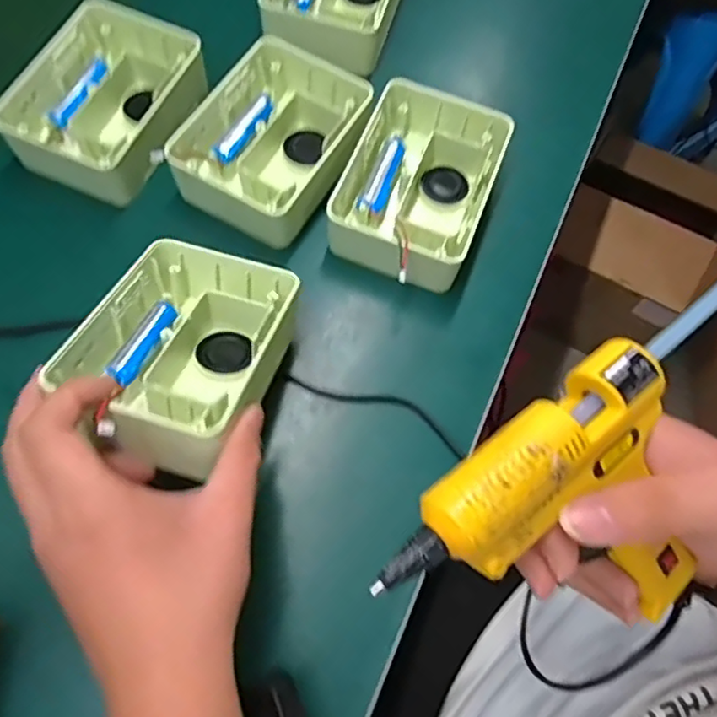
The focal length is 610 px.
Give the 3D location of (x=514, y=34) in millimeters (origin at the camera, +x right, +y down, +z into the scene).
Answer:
(245, -510, 960)

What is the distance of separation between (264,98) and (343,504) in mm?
327

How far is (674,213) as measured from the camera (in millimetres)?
1030

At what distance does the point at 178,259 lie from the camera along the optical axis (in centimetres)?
41.7

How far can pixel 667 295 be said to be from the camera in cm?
100.4

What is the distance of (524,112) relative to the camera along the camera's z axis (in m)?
1.017

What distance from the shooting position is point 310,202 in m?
0.470

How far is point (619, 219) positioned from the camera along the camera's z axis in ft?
3.339

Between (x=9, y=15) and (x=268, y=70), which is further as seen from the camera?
(x=9, y=15)

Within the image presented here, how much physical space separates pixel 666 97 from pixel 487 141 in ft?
3.168

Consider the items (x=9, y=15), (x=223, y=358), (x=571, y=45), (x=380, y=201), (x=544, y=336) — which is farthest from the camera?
(x=544, y=336)

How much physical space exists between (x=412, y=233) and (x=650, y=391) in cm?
22.8

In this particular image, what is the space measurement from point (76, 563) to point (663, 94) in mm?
1341

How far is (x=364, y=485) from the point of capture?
1.345 feet

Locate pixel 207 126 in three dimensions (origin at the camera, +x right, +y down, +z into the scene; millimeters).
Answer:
(-117, -180, 474)

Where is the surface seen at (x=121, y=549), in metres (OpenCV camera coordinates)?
(-0.103, 0.084, 0.267)

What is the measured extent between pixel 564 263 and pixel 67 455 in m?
0.948

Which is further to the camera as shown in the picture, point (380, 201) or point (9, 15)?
point (9, 15)

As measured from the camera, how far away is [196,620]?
0.891 ft

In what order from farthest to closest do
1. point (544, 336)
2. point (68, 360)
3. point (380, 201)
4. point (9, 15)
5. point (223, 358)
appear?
point (544, 336)
point (9, 15)
point (380, 201)
point (223, 358)
point (68, 360)

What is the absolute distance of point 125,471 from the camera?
0.340 metres

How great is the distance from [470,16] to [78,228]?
74.9 centimetres

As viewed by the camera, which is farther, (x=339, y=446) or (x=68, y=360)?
(x=339, y=446)
